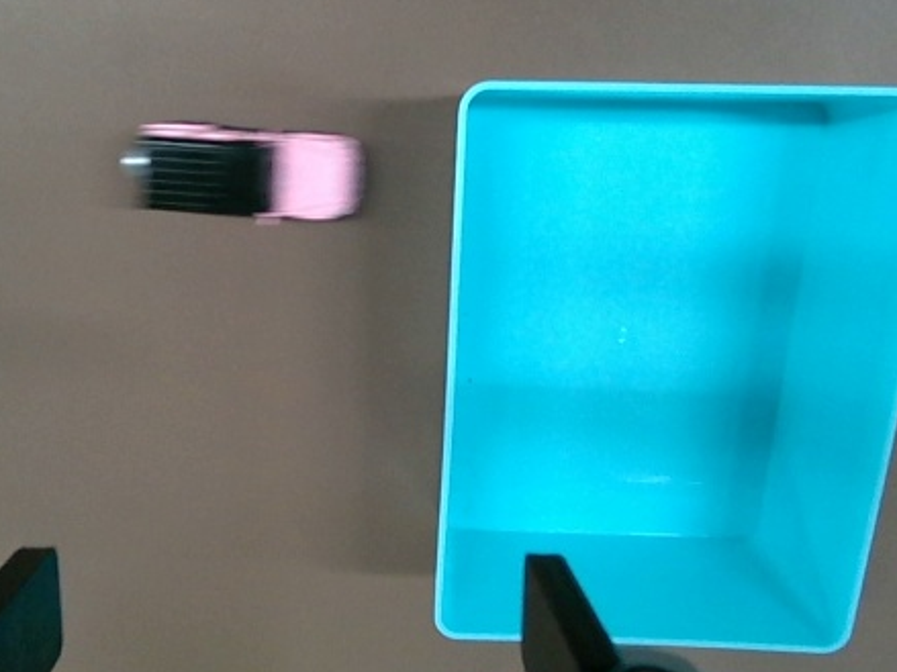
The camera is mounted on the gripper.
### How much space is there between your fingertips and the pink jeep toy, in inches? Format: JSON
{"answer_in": 12.2}

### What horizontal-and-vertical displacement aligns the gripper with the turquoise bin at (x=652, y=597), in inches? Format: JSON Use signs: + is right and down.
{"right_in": 7.7, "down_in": 6.5}

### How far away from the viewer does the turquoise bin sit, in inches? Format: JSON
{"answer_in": 18.7}

